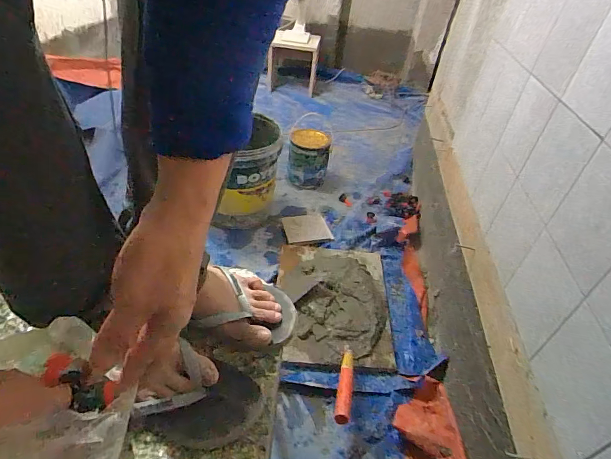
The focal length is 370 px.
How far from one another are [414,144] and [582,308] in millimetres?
1474

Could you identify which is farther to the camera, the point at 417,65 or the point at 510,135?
the point at 417,65

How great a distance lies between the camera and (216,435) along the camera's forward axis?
44.5 centimetres

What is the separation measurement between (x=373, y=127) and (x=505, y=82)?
4.426 feet

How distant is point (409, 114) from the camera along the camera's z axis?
211.7 cm

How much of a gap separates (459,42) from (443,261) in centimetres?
76.8

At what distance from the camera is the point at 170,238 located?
250 millimetres

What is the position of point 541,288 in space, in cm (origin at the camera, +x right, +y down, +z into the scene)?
(37.1, 9.3, 59.0)

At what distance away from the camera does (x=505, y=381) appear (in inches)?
25.34

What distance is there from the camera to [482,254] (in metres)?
0.79

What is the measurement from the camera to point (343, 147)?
183.9 cm

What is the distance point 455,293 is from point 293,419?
0.51 m

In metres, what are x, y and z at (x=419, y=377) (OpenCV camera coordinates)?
(0.284, 0.370, 0.934)

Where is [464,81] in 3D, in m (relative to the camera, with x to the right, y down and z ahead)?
(0.511, -0.473, 1.199)

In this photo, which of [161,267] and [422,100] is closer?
[161,267]

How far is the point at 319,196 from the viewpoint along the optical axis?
5.001 ft

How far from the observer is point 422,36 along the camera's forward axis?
7.256ft

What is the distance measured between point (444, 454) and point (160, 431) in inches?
23.51

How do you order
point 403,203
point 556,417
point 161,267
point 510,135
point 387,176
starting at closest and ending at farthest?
point 161,267, point 556,417, point 510,135, point 403,203, point 387,176

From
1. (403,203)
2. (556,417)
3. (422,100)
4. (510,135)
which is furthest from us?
(422,100)

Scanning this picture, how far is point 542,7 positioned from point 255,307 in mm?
778

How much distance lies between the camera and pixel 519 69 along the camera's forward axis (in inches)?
29.38

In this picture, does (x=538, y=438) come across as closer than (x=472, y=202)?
Yes
